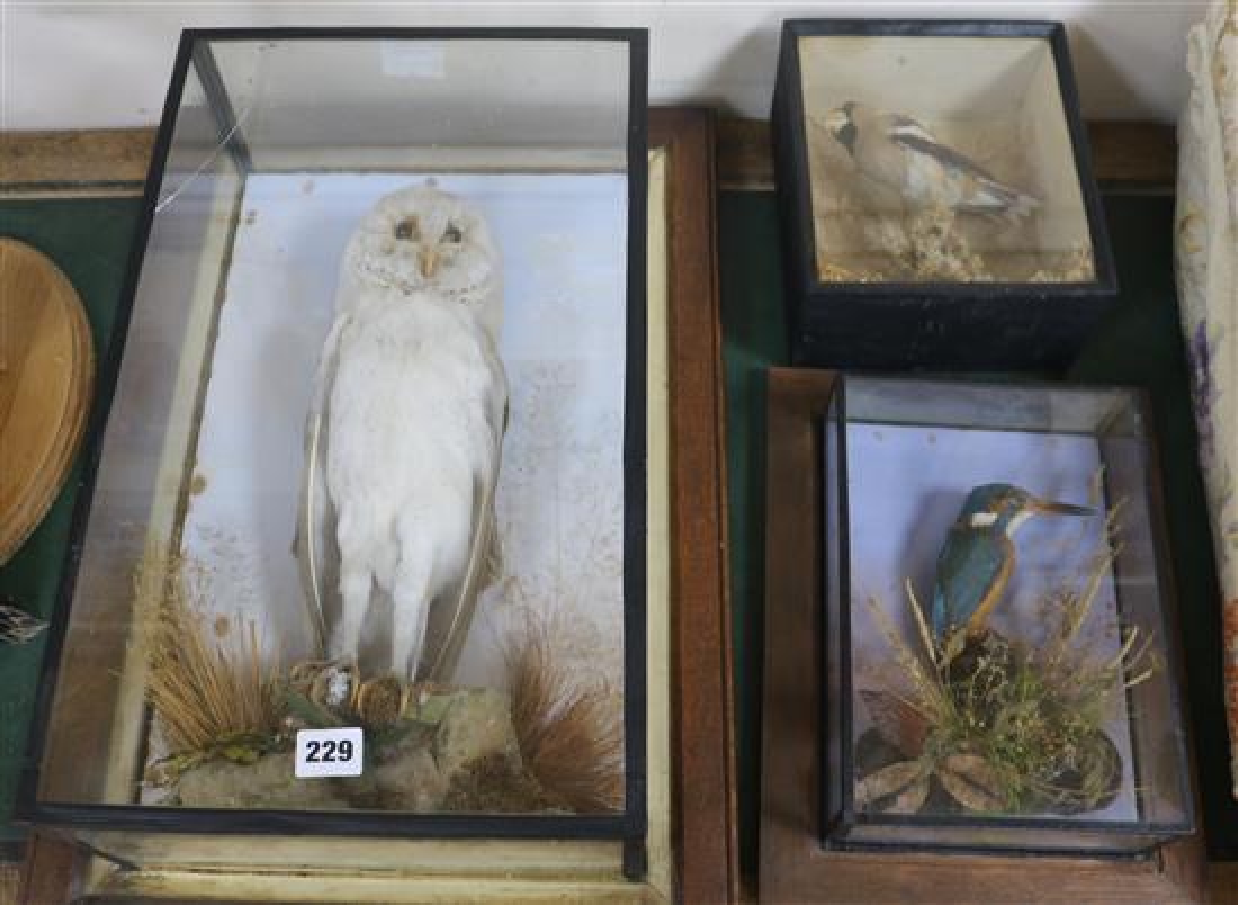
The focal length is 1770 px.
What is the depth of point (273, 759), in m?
1.015
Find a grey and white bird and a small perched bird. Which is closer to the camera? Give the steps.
Grey and white bird: at (406, 431), depth ~ 109.1 cm
Small perched bird: at (921, 165), depth ~ 127.3 cm
Compare the depths: 109.1 < 127.3
Closer: grey and white bird
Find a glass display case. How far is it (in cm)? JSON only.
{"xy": [374, 449], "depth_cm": 109.0}
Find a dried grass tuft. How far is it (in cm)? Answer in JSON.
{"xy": [199, 662], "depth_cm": 106.0}
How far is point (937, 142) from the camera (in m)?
1.284
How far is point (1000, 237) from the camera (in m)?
1.233
